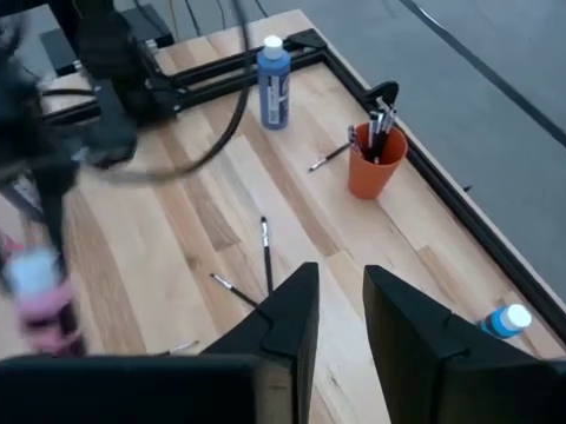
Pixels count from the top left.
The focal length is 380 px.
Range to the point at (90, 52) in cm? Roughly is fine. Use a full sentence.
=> From where the picture was taken, the point at (90, 52) is about 56 centimetres away.
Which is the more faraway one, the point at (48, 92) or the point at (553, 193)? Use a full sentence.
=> Depth comparison of the point at (48, 92) and the point at (553, 193): the farther is the point at (553, 193).
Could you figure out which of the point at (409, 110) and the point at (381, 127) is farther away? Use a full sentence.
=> Measured from the camera, the farther of the point at (409, 110) and the point at (381, 127) is the point at (409, 110).
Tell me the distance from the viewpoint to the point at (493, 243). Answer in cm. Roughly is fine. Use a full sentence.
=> The point at (493, 243) appears at a camera distance of 56 centimetres.
